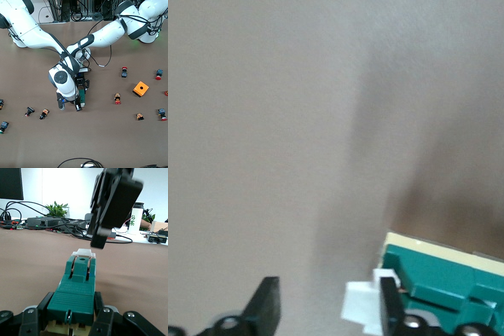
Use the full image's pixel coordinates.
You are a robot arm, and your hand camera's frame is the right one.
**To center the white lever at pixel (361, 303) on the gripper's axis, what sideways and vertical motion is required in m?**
Right: 0.017 m and down: 0.005 m.

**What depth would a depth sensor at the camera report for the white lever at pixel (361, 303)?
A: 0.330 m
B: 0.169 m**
B: 0.169 m

